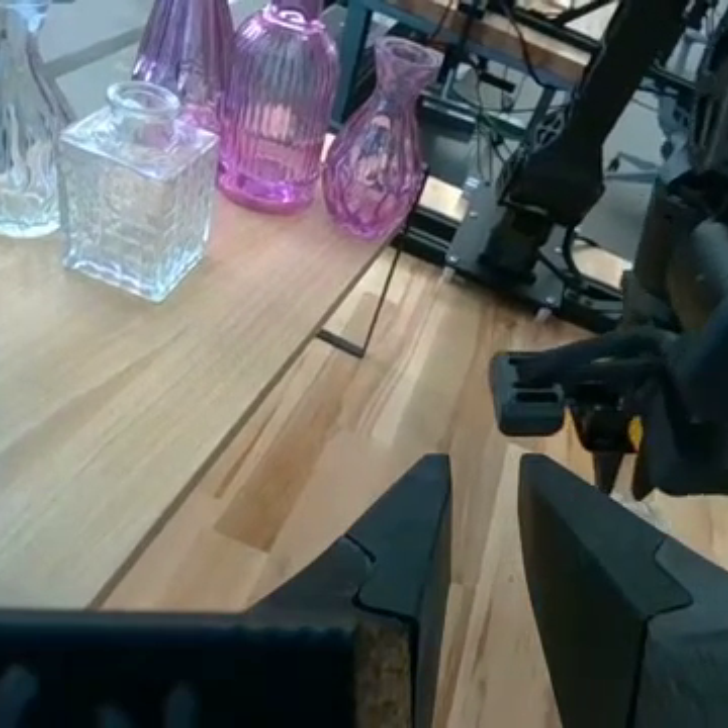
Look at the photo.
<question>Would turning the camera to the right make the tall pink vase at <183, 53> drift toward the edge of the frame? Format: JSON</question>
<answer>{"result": "yes"}</answer>
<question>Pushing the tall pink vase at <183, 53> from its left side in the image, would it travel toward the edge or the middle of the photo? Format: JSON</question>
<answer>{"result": "the middle"}</answer>
